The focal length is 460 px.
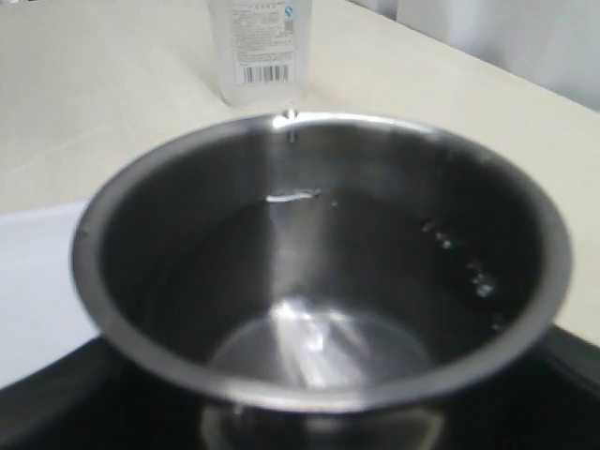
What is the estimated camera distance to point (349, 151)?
11.9 centimetres

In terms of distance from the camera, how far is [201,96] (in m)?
0.34

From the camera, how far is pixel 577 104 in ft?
1.09

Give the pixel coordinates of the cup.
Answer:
(188, 216)

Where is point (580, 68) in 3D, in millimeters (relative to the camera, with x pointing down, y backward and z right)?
(-100, -336, 203)

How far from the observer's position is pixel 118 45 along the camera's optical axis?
0.42 meters

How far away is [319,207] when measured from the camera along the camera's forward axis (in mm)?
127

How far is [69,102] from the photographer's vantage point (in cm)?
32.4

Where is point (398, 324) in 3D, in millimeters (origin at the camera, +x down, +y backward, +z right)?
(32, -125, 27)

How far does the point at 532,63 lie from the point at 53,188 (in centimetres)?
35.3

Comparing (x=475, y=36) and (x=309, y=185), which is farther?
(x=475, y=36)

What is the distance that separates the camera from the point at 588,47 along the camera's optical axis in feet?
1.07

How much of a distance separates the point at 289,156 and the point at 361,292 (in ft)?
0.14

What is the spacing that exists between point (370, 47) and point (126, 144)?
0.25 metres

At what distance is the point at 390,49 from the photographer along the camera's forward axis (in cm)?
42.2

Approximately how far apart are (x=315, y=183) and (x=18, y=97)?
0.976 feet

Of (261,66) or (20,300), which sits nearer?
(20,300)

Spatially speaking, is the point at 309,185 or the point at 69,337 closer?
the point at 309,185
